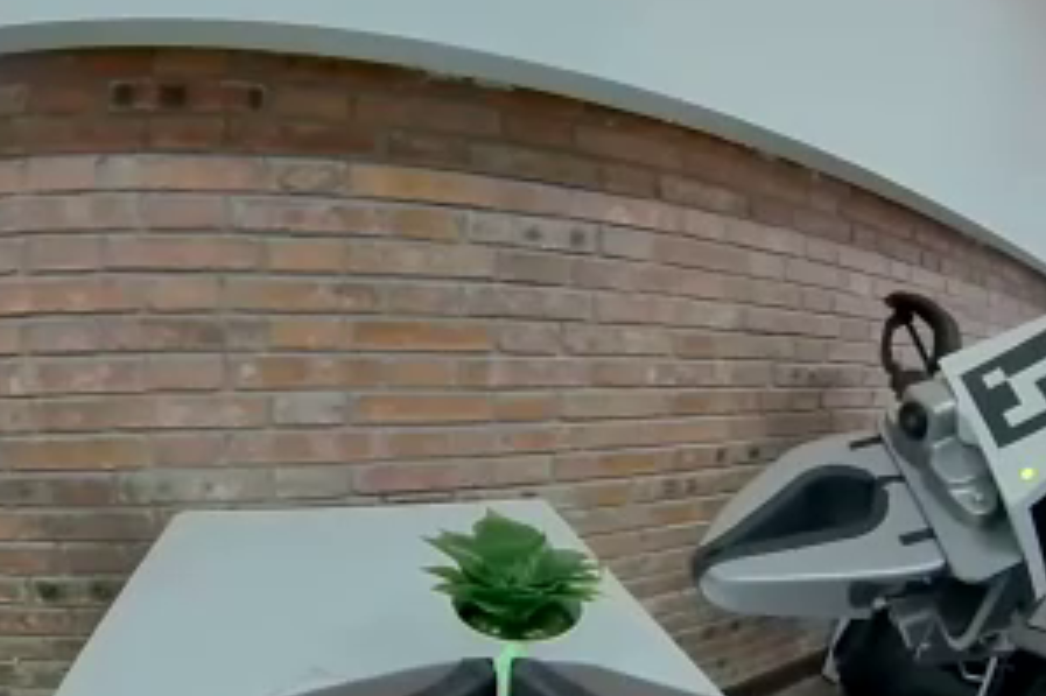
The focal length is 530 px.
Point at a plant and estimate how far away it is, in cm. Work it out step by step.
Location: (523, 589)
Endpoints: (436, 539), (576, 619)
Span in the image = √((576 - 436)² + (619 - 539)²) = 161 px
True span ≈ 13.2 cm
Depth = focal length × true span / span in the image = 530 × 13.2 / 161 = 43.5 cm
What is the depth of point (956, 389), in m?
0.19
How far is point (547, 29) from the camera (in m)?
0.67
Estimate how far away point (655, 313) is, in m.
0.98
